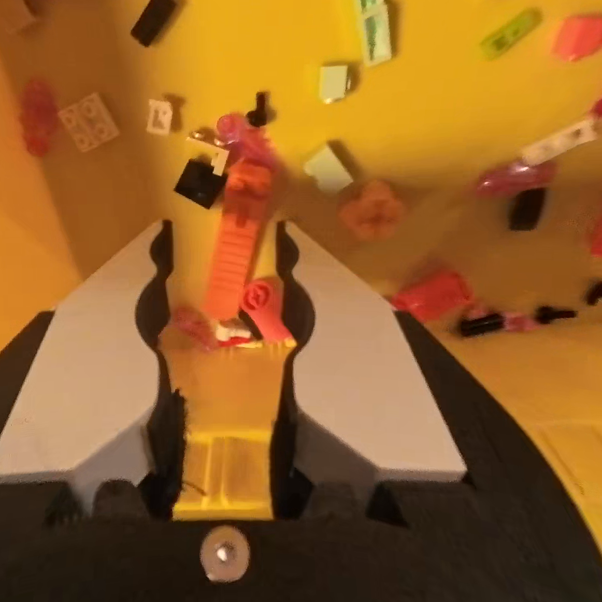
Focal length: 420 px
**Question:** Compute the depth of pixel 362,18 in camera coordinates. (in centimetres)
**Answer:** 12.4 centimetres

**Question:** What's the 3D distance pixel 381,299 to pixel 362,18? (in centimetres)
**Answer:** 8.7 centimetres

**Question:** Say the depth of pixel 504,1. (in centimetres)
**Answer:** 13.1 centimetres

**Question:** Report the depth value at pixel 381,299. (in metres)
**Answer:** 0.103 metres

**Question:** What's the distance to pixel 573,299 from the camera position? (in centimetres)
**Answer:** 19.8 centimetres

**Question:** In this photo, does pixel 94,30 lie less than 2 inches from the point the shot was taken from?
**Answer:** no

